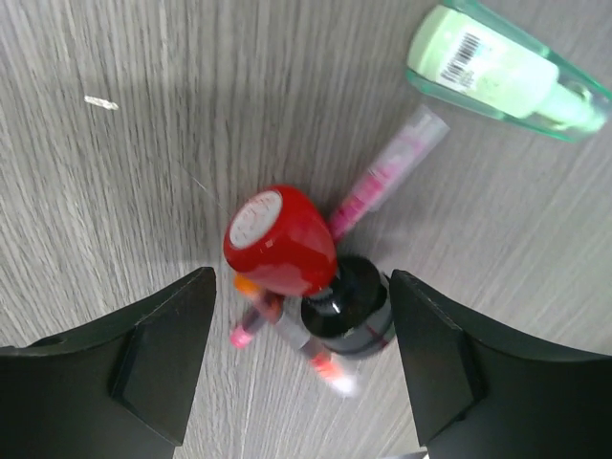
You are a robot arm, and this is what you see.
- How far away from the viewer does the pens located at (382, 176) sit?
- 141 mm or so.
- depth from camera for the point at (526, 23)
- Looks like 119 mm.
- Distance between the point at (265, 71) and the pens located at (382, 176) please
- Roughly 57 mm.
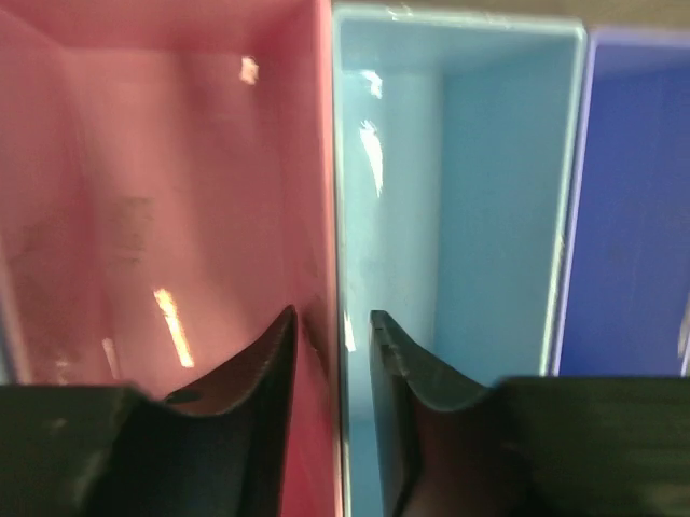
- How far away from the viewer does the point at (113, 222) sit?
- 157 mm or so.
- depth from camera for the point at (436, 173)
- Looks like 191 mm.
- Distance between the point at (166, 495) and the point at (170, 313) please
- Roughly 137 mm.
